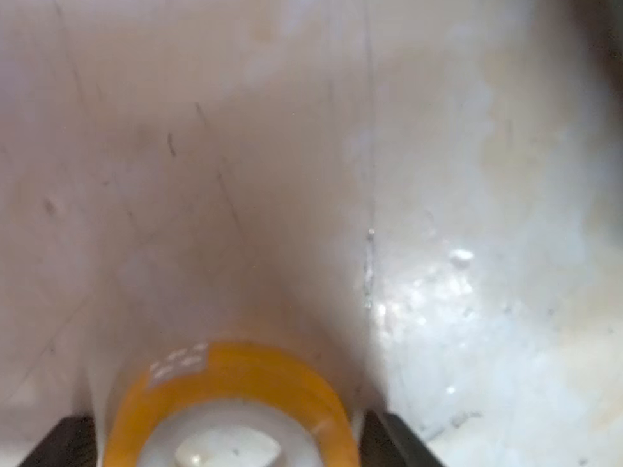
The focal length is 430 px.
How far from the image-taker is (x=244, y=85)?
7.3 cm

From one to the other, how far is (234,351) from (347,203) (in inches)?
1.43

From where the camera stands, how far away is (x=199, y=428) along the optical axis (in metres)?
0.088

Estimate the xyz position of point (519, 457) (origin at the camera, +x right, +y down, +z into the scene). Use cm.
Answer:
(4.5, 4.6, 11.3)

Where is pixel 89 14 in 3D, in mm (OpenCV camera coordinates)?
(-37, -35, 64)

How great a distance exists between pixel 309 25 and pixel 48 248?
0.062m

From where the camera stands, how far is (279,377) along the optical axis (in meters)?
0.089

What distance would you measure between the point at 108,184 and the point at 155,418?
45 millimetres

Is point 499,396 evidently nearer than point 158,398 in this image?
No

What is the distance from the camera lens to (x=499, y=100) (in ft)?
0.272

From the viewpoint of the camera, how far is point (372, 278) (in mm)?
91

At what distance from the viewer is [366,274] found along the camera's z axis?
0.296 feet

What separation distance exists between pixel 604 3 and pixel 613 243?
42mm

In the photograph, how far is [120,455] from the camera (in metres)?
0.086

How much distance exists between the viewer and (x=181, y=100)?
0.072 m

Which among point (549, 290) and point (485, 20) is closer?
point (485, 20)

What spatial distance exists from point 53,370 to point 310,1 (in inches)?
3.36

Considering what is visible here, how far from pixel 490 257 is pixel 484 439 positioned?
4.2 cm

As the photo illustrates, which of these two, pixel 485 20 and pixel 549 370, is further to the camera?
pixel 549 370

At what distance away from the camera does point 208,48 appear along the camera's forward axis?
0.070 m

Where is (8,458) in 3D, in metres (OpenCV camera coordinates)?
(-0.069, 0.048, 0.090)
